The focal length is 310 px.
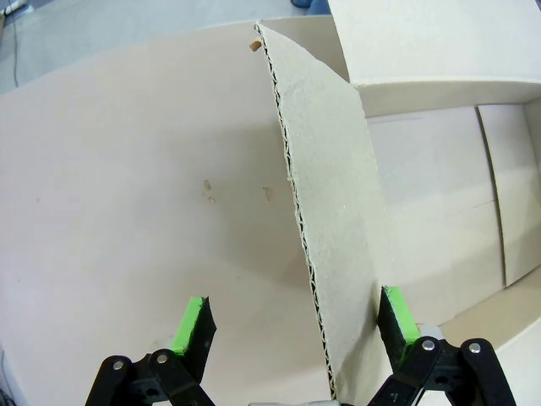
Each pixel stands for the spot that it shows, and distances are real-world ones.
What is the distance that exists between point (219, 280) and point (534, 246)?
43.5cm

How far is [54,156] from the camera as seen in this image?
10.32 inches

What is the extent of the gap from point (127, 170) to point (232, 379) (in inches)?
9.19

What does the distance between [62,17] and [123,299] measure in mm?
1595

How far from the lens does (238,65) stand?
0.940 feet

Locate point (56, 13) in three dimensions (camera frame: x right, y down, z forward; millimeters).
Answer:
(-1101, -993, 1064)

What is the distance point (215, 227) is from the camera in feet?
0.921

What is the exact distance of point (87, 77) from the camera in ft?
0.876

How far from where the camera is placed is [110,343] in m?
0.265

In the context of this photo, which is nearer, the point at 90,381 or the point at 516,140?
the point at 90,381

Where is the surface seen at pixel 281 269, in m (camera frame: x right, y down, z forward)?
(0.011, 0.059, 0.287)

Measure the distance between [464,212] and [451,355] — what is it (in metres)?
0.280

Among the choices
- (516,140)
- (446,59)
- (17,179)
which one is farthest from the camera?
(516,140)

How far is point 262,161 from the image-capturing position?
287 mm

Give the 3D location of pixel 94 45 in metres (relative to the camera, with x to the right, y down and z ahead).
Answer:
(-0.802, -0.737, 1.096)

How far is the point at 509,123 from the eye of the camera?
1.053ft

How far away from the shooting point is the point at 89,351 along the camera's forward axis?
0.262 meters

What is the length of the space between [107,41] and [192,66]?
1.213 meters

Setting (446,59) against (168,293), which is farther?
(168,293)

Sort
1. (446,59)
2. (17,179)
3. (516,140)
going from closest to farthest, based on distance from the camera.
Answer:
(446,59) < (17,179) < (516,140)

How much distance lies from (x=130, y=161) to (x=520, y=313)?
1.478 ft

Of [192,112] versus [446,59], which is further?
[192,112]

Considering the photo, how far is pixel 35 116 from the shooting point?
0.849ft
